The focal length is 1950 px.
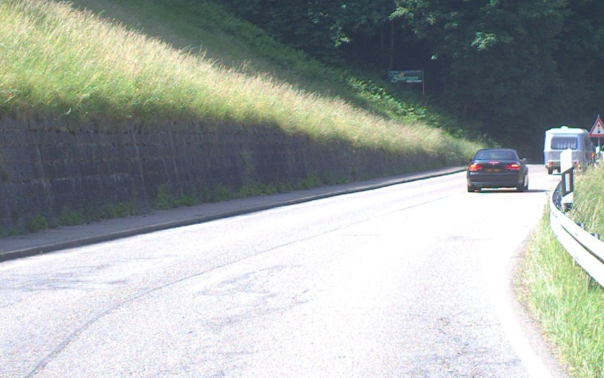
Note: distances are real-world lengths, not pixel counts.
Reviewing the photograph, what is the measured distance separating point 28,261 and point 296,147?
33.9 meters

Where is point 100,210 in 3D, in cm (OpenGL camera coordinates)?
(-378, -41, -3662)

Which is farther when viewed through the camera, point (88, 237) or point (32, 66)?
point (32, 66)

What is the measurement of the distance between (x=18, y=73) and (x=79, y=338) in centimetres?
1867

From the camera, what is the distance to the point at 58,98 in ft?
117

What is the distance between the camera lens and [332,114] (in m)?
66.6

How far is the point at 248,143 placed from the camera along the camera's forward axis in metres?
52.1

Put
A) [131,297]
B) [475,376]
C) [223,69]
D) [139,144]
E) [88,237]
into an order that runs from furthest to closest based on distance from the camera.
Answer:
[223,69], [139,144], [88,237], [131,297], [475,376]

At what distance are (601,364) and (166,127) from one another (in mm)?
31355

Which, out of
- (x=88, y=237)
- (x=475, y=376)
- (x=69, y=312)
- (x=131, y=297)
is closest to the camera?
(x=475, y=376)

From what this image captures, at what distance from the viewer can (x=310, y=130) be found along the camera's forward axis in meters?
62.5

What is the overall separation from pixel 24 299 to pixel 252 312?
9.59ft

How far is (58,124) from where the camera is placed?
3543cm

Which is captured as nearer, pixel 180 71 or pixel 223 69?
pixel 180 71

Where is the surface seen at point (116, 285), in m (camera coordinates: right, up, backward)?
(-1.99, -1.03, -20.88)

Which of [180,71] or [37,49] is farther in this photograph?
[180,71]

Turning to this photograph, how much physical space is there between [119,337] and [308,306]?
2.95 metres

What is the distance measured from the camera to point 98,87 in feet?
126

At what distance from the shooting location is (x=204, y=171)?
152 feet

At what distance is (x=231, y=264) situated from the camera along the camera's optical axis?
23.7 meters

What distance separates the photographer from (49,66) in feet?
119

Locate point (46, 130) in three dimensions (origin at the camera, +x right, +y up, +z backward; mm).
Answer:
(-4544, 1033, -34603)

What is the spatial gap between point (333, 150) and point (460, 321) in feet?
163
